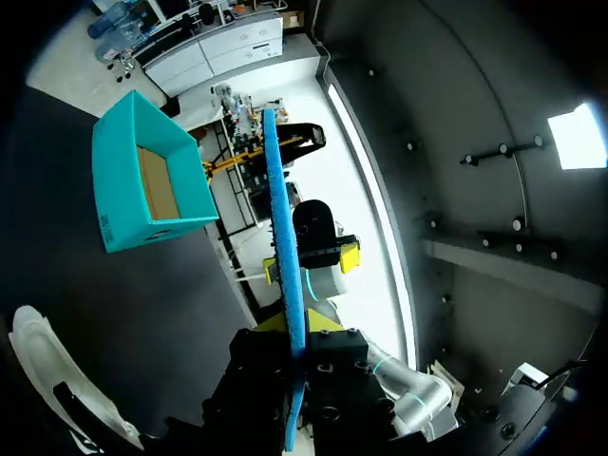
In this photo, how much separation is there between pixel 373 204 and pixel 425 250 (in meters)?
1.176

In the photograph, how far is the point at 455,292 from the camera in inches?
103.80

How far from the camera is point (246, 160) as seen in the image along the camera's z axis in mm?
2298

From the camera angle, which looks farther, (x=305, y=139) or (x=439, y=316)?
(x=439, y=316)

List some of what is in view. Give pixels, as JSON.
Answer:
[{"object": "shoe", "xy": [47, 371]}, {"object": "insole", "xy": [283, 286]}]

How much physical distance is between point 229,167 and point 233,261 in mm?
1513

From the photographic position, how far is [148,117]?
320 millimetres

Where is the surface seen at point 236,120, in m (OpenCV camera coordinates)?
(-1.007, -1.715, 2.589)

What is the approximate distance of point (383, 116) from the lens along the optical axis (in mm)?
2734

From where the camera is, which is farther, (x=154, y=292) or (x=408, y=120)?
(x=408, y=120)

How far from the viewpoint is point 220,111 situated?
2.258 m

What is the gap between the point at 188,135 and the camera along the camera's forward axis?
0.514 m

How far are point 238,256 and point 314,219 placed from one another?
9.773ft

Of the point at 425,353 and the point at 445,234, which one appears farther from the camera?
the point at 425,353

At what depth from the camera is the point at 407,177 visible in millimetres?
2873

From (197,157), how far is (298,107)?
3.091 m

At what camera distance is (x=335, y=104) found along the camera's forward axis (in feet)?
9.108

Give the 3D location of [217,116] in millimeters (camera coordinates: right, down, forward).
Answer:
(-1171, -1604, 2244)
